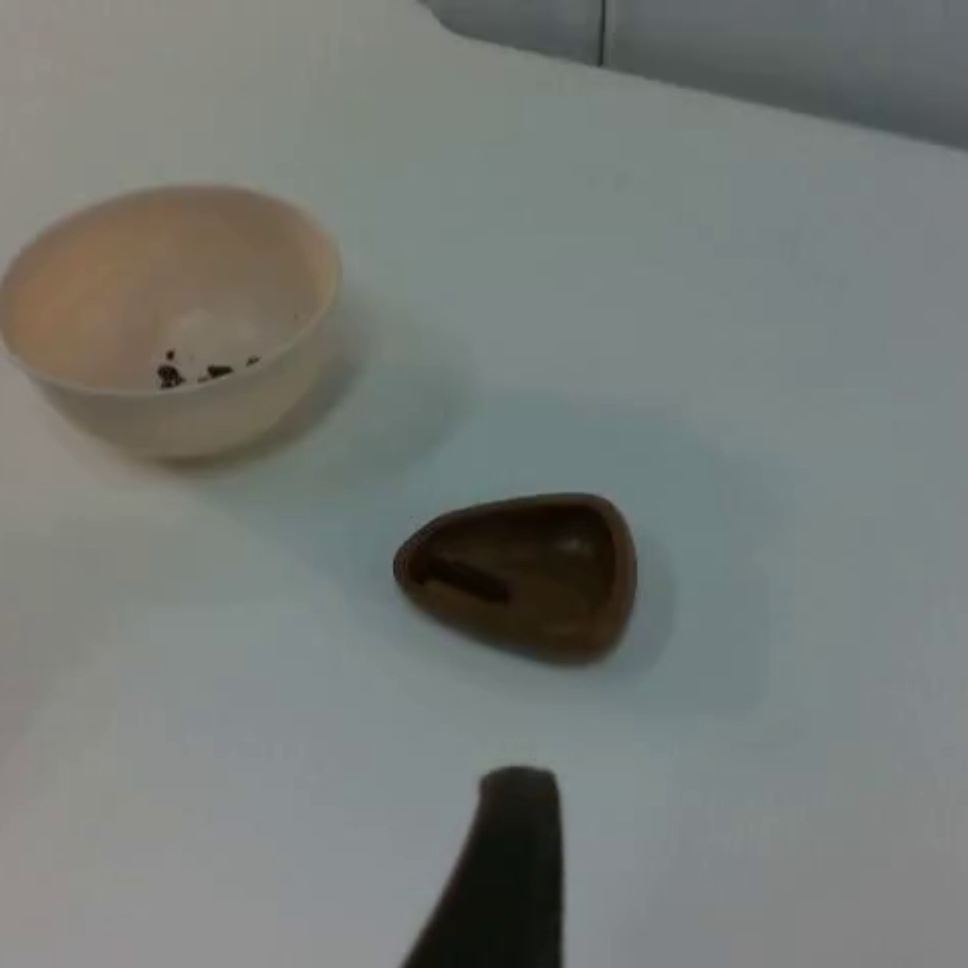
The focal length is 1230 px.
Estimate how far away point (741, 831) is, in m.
0.42
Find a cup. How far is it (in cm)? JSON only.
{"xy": [523, 575], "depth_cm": 49.5}
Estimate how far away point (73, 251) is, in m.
0.56
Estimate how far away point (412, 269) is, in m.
0.64
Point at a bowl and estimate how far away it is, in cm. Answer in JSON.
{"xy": [172, 315], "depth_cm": 59.4}
